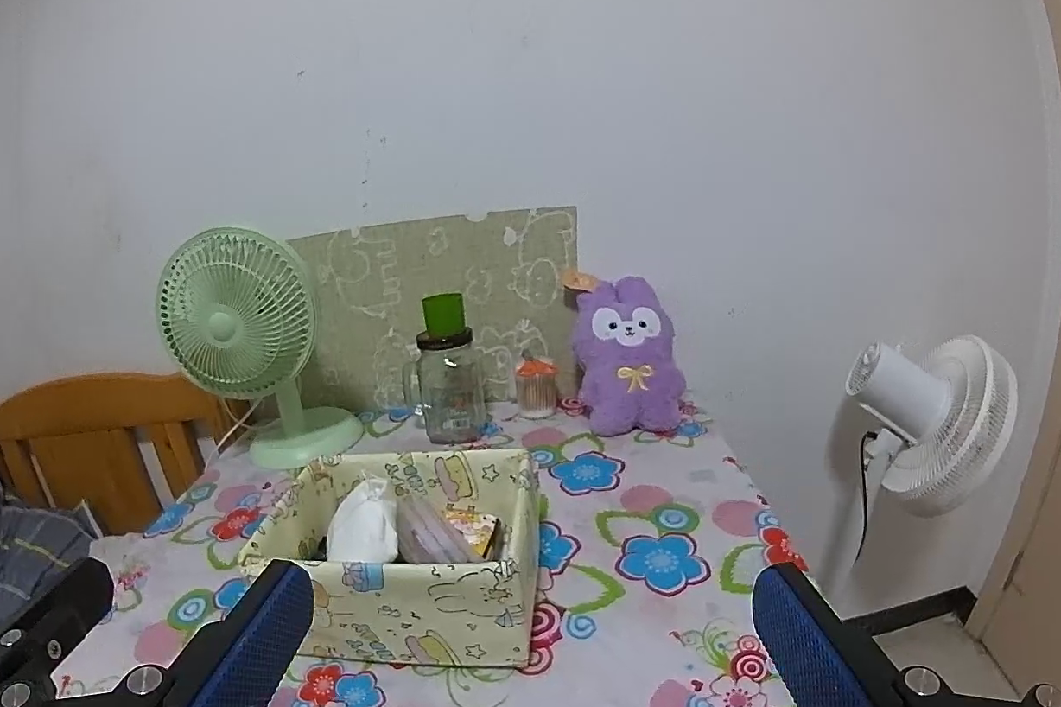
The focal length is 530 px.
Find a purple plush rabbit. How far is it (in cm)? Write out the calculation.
Location: (624, 334)
Opposite edges: (579, 362), (672, 350)
Apparent span = sqrt((672 - 579)^2 + (362 - 350)^2) = 94 px
Actual span ≈ 12.4 cm
Distance = focal length * actual span / apparent span = 530 * 12.4 / 94 = 69.9 cm
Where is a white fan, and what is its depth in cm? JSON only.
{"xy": [946, 409], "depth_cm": 59.6}
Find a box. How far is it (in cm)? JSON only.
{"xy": [374, 612], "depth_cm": 32.0}
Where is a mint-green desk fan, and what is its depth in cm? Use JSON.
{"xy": [235, 296], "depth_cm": 52.2}
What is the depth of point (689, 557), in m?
0.438
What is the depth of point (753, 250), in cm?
72.5
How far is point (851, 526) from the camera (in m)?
0.917
